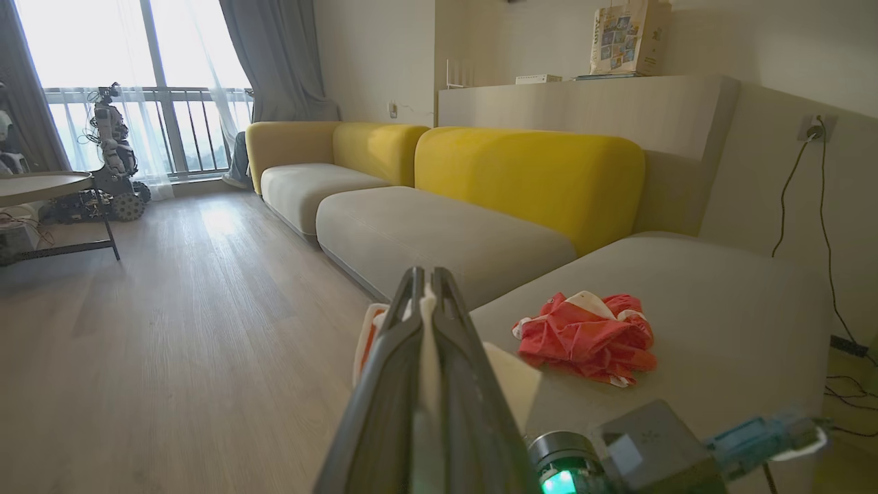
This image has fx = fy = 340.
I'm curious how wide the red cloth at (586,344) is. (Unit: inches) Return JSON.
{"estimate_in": 5.0}
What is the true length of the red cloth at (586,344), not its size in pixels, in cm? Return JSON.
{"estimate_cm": 18.8}
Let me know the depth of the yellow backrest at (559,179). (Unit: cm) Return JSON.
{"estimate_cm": 119.2}
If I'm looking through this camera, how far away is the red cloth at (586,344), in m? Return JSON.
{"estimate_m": 0.461}
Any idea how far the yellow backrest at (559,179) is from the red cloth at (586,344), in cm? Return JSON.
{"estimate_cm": 84.4}
